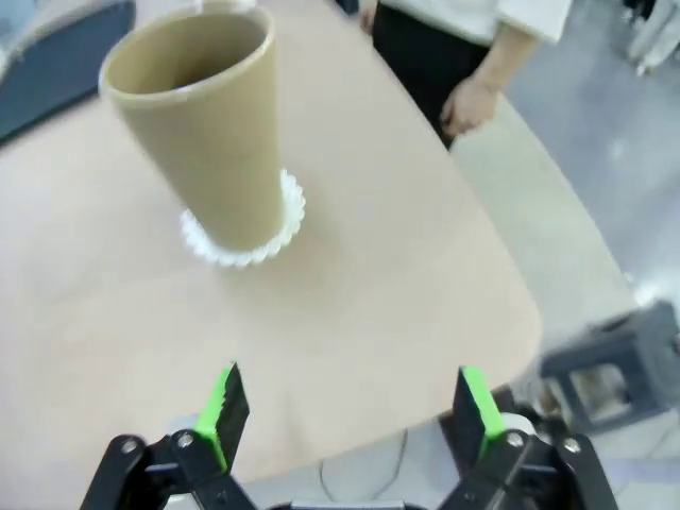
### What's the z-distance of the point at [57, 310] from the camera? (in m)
0.255 meters

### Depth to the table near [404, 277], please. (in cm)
27.3 centimeters

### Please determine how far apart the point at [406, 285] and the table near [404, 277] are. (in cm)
0.6 centimeters

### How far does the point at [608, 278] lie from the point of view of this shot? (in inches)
48.4 inches

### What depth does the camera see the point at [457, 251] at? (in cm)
28.3 centimeters

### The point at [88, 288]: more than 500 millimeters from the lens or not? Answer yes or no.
no

